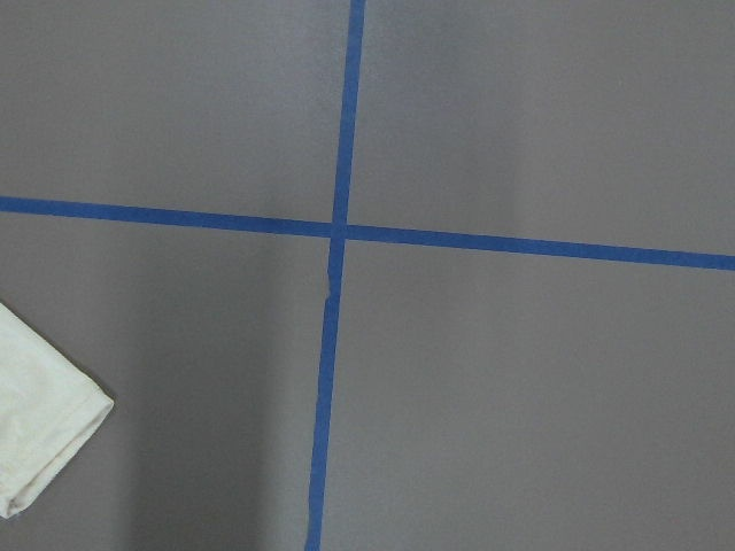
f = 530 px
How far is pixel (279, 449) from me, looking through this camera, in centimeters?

34.5 centimeters

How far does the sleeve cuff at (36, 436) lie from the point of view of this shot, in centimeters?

33.8 centimeters

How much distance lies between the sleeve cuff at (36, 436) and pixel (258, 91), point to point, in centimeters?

26.7 centimeters

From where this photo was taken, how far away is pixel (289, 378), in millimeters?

348 millimeters

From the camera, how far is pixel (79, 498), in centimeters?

33.8 centimeters

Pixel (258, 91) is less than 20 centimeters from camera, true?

no

